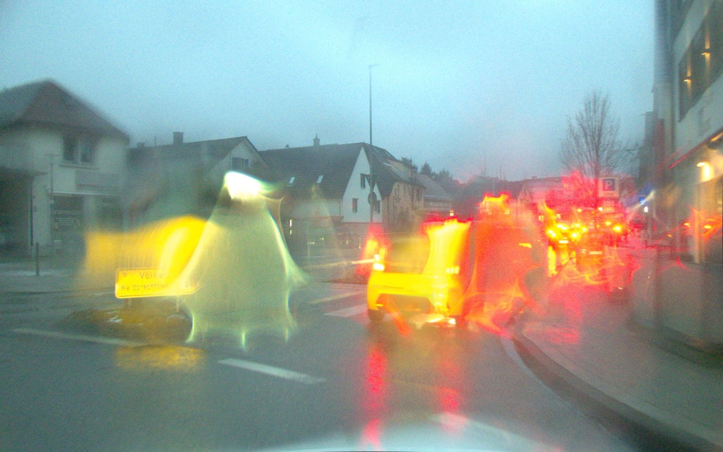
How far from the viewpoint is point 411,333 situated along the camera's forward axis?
31.1ft

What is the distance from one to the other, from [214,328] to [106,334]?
63.1 inches

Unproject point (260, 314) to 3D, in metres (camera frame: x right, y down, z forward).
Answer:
(-1.86, 1.53, 10.56)

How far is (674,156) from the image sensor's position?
19.4 metres

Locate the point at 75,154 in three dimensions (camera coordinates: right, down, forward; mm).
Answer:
(-15635, -3466, 32582)

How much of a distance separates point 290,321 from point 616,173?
62.1ft

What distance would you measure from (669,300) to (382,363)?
4.21 meters

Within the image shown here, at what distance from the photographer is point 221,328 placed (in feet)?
31.0

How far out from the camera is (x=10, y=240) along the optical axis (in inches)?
1232

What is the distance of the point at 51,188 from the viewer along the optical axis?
31.2 m

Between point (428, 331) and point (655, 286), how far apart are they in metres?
3.31

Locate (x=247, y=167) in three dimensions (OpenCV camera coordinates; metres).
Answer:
(-9.14, -4.00, 46.41)

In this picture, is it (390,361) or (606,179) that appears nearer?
(390,361)

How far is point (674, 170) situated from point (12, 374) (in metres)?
19.3

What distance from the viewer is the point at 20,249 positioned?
3082 cm

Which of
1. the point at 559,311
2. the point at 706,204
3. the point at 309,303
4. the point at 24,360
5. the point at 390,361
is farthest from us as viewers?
the point at 706,204

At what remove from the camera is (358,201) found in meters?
60.4

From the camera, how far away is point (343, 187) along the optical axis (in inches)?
2297

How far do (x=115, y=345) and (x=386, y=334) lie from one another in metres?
4.23

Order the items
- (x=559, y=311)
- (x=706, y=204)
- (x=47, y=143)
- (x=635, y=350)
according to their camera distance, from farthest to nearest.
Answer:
(x=47, y=143) > (x=706, y=204) > (x=559, y=311) > (x=635, y=350)

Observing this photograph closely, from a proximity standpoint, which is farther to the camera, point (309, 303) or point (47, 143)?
point (47, 143)

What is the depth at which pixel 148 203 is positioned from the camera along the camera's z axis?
4525 centimetres

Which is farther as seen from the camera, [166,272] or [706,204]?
[706,204]
